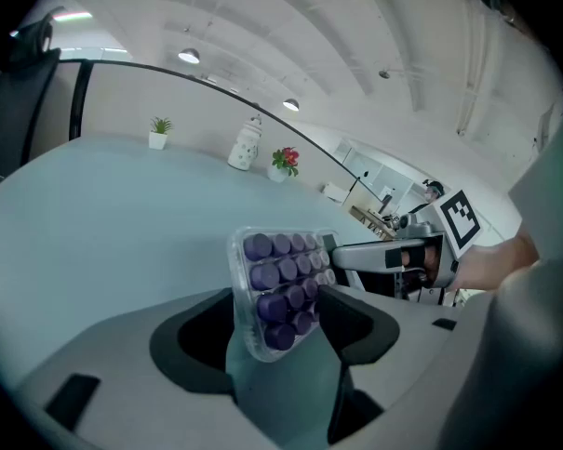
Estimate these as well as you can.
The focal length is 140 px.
At what distance from the camera does point (x=317, y=200) appear?
66.6 centimeters
What distance separates point (x=265, y=331) from the camera?
9.7 centimeters
What's the distance to point (x=264, y=324) from the camera position?
9.8 centimeters
Is point (x=182, y=140) in excess of 26 centimeters from the lens? Reply YES or NO.
YES
Distance from camera: which is greater, point (x=312, y=100) or point (x=300, y=168)?
Point (x=312, y=100)
What's the range from the camera to point (x=295, y=110)?
340.7 centimeters
Distance, point (x=317, y=200) to point (x=265, y=331)?
63.3 centimeters
